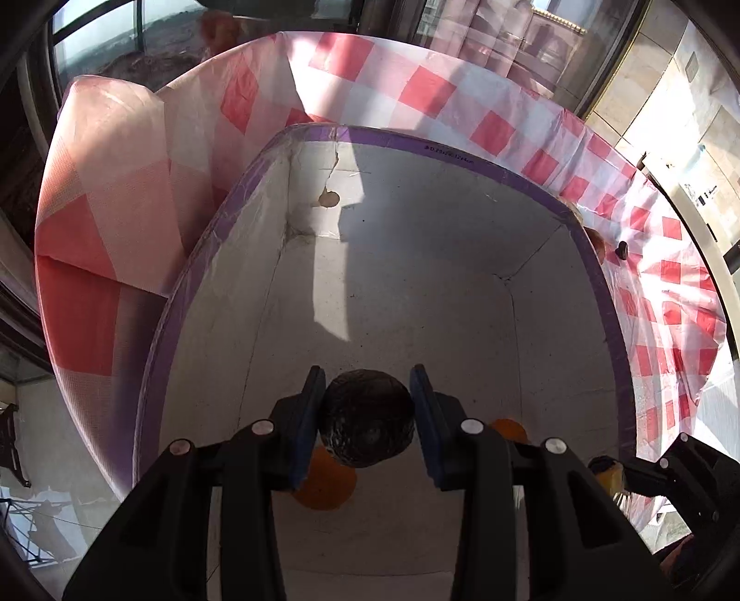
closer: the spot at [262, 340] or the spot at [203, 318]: the spot at [203, 318]
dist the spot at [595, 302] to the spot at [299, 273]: 0.249 meters
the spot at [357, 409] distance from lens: 0.098 meters
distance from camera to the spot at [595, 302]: 0.168 meters
